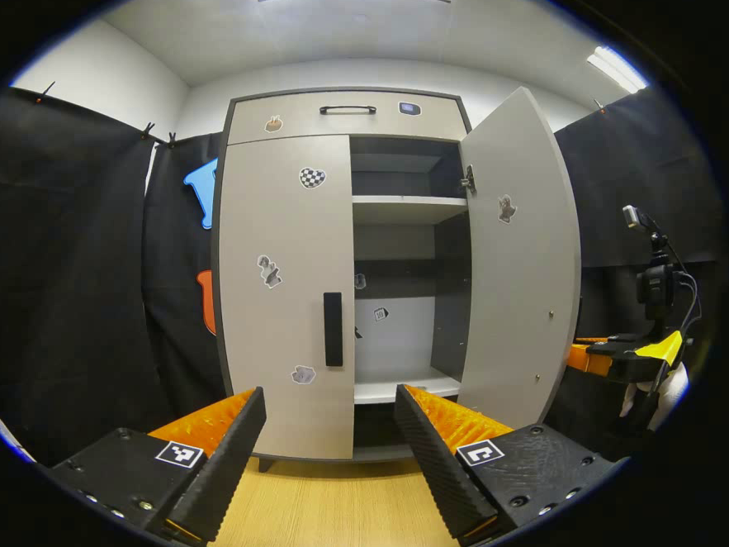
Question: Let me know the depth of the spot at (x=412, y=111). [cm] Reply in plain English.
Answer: The spot at (x=412, y=111) is at a depth of 44 cm.

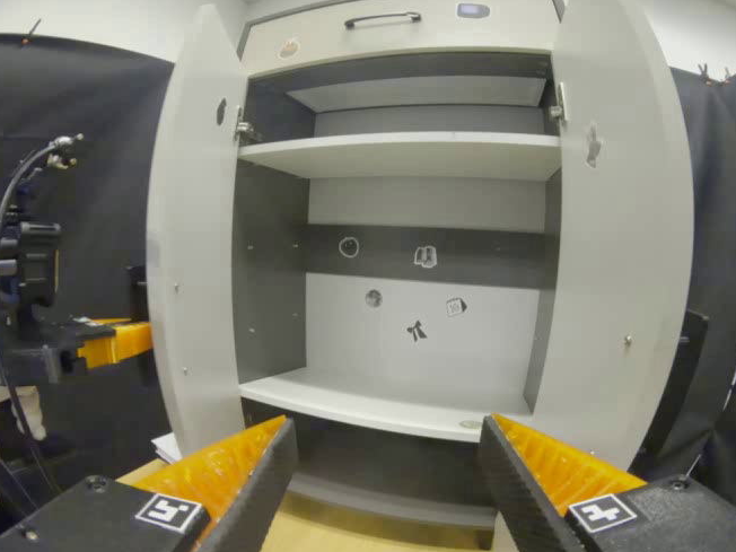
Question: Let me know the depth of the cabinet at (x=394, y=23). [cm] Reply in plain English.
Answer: The cabinet at (x=394, y=23) is at a depth of 41 cm.

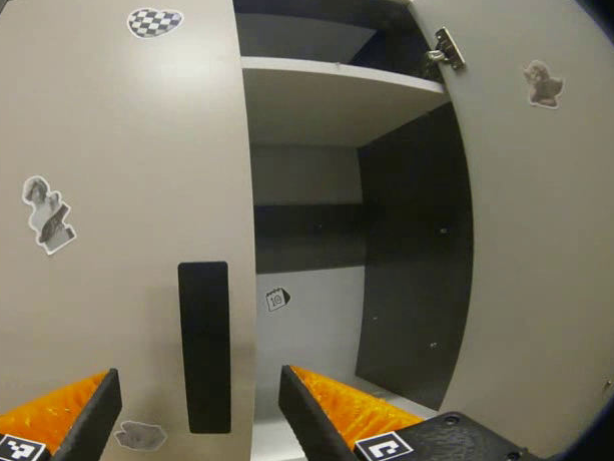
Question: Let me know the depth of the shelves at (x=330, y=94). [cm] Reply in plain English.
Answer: The shelves at (x=330, y=94) is at a depth of 29 cm.

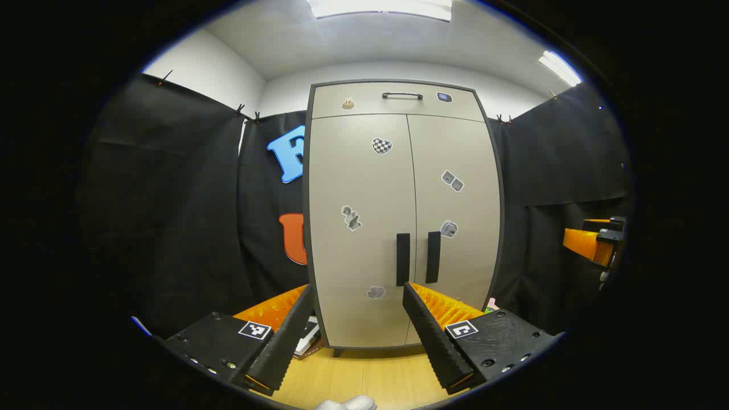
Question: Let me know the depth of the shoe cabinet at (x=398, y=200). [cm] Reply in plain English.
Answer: The shoe cabinet at (x=398, y=200) is at a depth of 38 cm.

